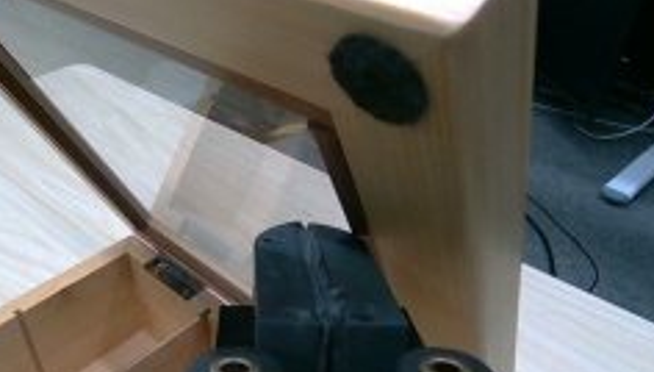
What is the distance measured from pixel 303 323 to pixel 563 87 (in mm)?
2151

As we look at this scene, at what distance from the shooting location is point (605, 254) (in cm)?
146.1

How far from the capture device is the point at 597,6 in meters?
1.91

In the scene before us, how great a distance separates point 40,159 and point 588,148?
5.431ft

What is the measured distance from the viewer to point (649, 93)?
2.11 metres

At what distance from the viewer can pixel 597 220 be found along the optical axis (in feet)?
5.13

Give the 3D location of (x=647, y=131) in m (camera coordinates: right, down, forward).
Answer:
(0.948, -0.156, 1.948)

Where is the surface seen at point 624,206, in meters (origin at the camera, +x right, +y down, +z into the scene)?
(0.743, 0.057, 1.621)

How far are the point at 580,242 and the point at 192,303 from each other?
1364 millimetres

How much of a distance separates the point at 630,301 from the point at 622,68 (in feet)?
3.58

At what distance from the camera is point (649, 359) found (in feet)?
1.27

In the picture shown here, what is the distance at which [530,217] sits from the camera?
1555 mm

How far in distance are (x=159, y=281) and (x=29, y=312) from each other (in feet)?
0.22

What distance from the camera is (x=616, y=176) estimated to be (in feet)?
5.41

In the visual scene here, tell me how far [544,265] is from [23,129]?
3.846ft

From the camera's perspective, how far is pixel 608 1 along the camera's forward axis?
1.88 metres

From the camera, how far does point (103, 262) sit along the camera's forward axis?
0.32 m

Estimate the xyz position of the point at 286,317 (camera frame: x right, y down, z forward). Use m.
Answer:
(-0.005, 0.017, 0.078)
